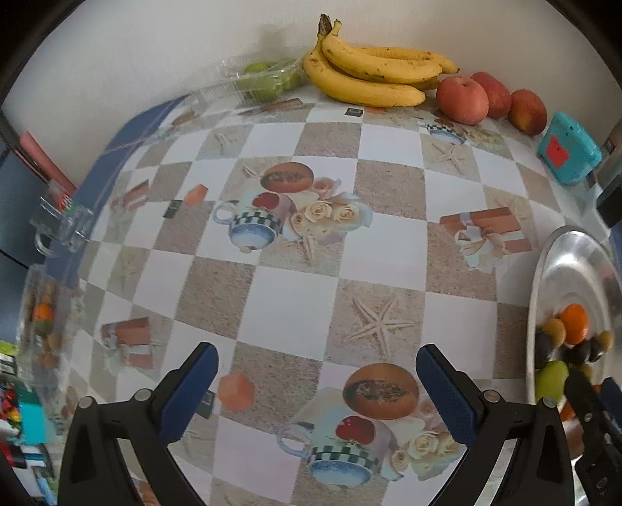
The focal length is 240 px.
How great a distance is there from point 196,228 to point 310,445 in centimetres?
21.2

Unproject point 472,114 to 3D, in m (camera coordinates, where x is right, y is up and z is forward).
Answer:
(0.192, 0.195, 0.195)

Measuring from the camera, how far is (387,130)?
222 millimetres

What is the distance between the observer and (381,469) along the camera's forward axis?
120 millimetres

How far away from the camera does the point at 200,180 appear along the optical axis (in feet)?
0.768

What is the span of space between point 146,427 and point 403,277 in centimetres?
17.3

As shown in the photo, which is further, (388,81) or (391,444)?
(388,81)

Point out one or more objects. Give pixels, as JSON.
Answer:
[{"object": "tray", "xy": [563, 268]}, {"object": "glass mug", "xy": [62, 224]}]

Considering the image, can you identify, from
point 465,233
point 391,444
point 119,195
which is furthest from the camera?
point 119,195

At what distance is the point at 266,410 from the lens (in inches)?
5.76

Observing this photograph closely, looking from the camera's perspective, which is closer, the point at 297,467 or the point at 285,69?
the point at 297,467

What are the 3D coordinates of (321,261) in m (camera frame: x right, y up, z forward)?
(0.005, 0.010, 0.181)

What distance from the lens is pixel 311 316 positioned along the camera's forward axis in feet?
0.550

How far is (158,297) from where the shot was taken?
0.624ft

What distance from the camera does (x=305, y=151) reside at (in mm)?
225

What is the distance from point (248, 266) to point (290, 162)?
11.4 centimetres

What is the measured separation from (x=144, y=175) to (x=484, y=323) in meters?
0.431

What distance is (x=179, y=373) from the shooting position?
2.99 inches
